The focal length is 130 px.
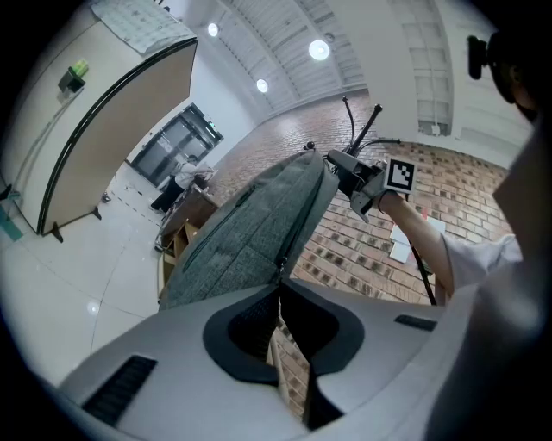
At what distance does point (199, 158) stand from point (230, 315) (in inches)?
191.79

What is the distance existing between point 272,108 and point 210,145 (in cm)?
270.4

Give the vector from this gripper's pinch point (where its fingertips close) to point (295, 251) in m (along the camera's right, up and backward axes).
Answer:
(0.012, 0.017, -0.025)

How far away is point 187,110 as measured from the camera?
297.9 centimetres

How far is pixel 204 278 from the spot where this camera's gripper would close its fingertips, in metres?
0.089

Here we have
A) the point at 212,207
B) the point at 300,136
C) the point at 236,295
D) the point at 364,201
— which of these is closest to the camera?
the point at 236,295

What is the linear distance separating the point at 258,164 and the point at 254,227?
2063mm

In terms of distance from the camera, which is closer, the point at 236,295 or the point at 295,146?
the point at 236,295

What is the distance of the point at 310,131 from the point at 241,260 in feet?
7.351

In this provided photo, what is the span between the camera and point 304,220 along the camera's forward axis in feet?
0.487

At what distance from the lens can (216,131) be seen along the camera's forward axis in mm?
3697

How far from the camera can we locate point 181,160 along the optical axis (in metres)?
3.433

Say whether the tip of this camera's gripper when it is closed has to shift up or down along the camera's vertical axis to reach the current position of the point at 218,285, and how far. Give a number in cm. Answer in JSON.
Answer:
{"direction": "down", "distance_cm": 1.9}

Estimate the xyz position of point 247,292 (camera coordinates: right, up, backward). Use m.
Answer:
(-0.020, -0.054, -0.084)

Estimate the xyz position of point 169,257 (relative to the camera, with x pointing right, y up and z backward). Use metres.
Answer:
(-1.342, -0.510, -1.321)

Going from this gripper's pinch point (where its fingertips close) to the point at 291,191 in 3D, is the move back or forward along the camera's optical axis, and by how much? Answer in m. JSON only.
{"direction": "forward", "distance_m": 0.048}

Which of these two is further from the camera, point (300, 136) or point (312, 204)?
point (300, 136)

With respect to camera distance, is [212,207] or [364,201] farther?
[212,207]

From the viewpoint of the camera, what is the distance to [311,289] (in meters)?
0.083

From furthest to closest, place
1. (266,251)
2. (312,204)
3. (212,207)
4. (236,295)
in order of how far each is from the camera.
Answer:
(212,207)
(312,204)
(266,251)
(236,295)

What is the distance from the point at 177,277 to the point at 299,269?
706 mm

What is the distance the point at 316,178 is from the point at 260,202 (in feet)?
0.285

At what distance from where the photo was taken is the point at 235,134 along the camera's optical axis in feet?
13.347

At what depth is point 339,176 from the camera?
0.955 feet

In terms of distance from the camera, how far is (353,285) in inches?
21.29

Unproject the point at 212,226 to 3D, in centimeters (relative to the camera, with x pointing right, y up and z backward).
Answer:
(-9.6, -1.4, -18.3)

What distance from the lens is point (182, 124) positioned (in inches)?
121.02
